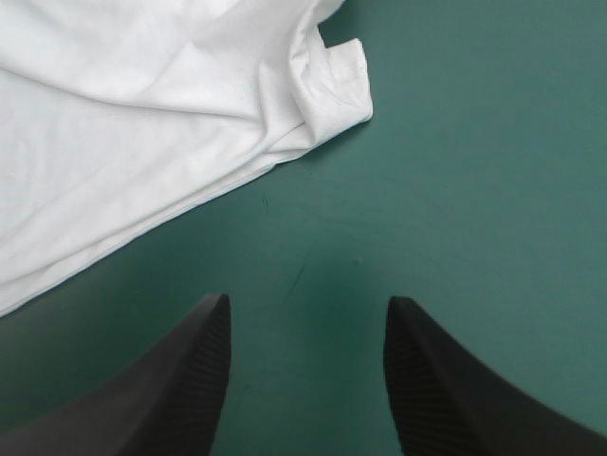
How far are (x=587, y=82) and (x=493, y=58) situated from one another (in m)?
0.065

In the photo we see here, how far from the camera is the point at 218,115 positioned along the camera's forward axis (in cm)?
33.9

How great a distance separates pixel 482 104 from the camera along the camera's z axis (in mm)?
331

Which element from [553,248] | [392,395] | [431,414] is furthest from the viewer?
[553,248]

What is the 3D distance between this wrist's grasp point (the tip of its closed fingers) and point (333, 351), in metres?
0.198

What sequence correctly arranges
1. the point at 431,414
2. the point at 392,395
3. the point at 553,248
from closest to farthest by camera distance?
1. the point at 431,414
2. the point at 392,395
3. the point at 553,248

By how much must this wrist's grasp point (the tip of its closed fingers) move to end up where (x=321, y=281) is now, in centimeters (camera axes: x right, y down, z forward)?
(1.2, 1.9, 19.5)

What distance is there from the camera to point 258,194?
330 millimetres

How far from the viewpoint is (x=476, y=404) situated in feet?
0.241

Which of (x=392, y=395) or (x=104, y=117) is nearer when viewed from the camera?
(x=392, y=395)

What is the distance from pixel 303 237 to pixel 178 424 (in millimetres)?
246

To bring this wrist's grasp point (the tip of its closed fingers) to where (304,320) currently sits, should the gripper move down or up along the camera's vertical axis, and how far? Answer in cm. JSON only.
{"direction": "down", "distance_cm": 4.5}

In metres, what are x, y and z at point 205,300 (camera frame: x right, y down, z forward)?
(-0.024, 0.023, 0.114)

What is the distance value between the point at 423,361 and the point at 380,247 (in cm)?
23.1

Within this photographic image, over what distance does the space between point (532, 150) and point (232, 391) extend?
259mm

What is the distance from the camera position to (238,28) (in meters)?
0.337

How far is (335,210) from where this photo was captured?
1.067 feet

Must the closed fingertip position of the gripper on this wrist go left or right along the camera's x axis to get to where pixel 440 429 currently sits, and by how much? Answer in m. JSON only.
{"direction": "right", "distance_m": 0.022}

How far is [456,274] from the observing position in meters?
0.312

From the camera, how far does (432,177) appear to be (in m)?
0.325

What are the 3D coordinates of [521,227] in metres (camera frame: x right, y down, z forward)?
(0.145, 0.015, 0.314)

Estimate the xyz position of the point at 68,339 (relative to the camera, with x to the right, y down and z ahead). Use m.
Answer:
(-0.159, 0.091, 0.321)

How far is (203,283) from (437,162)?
182 millimetres

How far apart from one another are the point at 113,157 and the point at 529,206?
291 millimetres

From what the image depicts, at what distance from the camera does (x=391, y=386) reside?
0.114 m

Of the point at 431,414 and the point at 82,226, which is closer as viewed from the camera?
the point at 431,414
